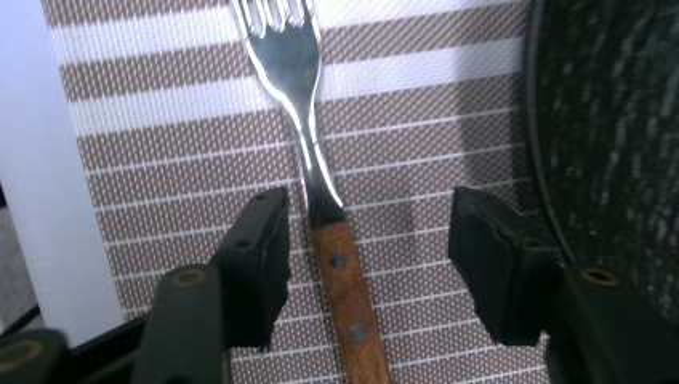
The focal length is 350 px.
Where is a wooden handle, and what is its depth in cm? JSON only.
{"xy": [361, 349], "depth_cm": 12.5}
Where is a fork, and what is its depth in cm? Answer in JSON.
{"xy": [279, 28], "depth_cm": 11.2}
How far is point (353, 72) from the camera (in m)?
0.116
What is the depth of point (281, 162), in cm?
12.0
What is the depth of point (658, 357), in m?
0.047
